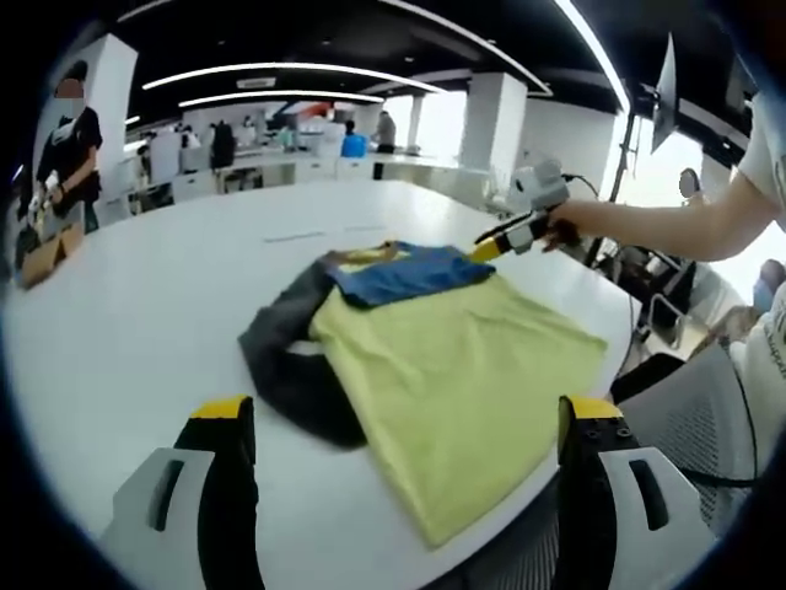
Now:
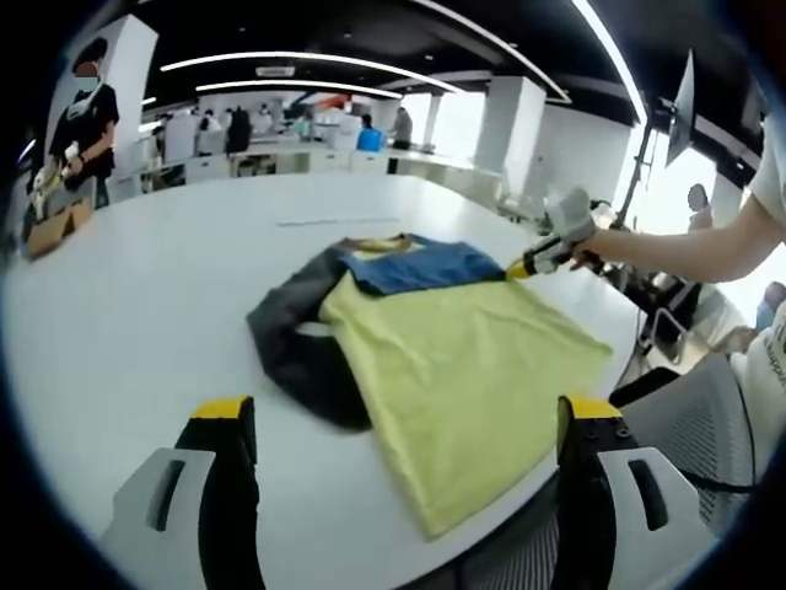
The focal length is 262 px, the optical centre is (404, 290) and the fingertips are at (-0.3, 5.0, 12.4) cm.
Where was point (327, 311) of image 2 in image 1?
[316, 328]
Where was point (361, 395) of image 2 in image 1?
[354, 411]
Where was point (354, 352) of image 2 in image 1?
[345, 368]
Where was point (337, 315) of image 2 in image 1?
[326, 332]
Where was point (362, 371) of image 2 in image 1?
[354, 387]
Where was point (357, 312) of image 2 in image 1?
[346, 327]
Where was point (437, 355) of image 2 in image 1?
[429, 365]
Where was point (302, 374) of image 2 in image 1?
[295, 394]
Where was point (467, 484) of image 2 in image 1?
[466, 492]
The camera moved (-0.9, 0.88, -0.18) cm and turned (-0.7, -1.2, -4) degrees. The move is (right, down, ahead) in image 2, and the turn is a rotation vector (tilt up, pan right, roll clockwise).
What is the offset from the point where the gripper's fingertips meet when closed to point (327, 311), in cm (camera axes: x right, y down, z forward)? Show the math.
Match in image 1: (316, 328)
Lens distortion: small
With the camera's turn undone = (316, 328) rotated by (0.7, 1.2, 4) degrees = (320, 319)
Parallax in y = 319 − 311 = 8 px, too small to triangulate
Depth by eye ≈ 27.1 cm
Right of the camera ≈ -8.2 cm
Down from the camera ≈ 2.2 cm
From the fingertips = (right, down, depth) − fingertips = (-8.2, 2.2, 27.1) − (-0.3, 5.0, 12.4) = (-7.9, -2.8, 14.7) cm
Is that point where the fingertips would close? no
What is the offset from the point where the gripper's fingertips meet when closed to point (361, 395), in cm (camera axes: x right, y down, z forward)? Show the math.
Match in image 1: (354, 411)
Lens distortion: small
With the camera's turn undone = (354, 411) rotated by (0.7, 1.2, 4) degrees = (352, 403)
Parallax in x = 352 − 361 = -9 px, too small to triangulate
Depth by eye ≈ 21.2 cm
Right of the camera ≈ -3.7 cm
Down from the camera ≈ 9.1 cm
From the fingertips = (right, down, depth) − fingertips = (-3.7, 9.1, 21.2) − (-0.3, 5.0, 12.4) = (-3.4, 4.1, 8.8) cm
Is that point where the fingertips would close? no
